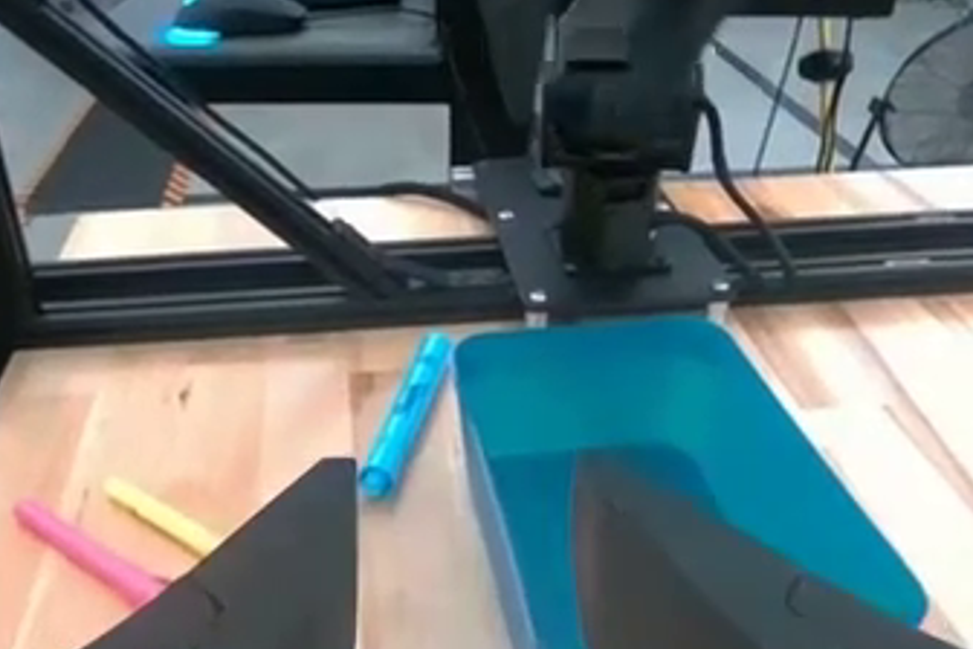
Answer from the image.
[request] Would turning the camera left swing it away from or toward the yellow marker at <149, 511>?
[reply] toward
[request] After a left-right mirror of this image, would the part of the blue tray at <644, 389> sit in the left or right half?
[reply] left
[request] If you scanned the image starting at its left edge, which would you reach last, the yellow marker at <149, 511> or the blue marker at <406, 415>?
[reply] the blue marker
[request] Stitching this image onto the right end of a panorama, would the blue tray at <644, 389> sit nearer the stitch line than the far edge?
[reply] no
